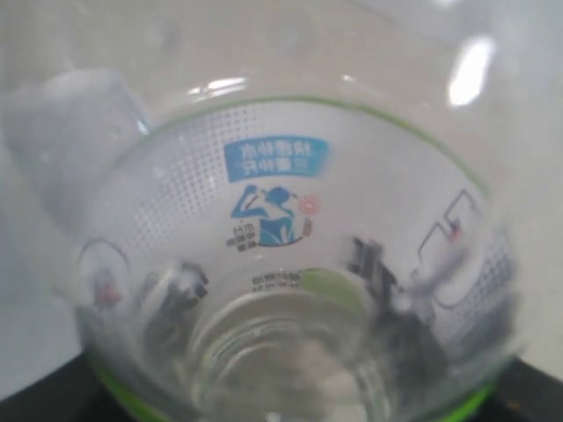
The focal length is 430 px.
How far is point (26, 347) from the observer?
0.693ft

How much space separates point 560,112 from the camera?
1.086 feet

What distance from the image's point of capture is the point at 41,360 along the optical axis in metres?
0.209

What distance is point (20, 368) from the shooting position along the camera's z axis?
206 millimetres

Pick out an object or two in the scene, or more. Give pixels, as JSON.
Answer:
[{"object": "clear bottle", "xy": [290, 265]}]
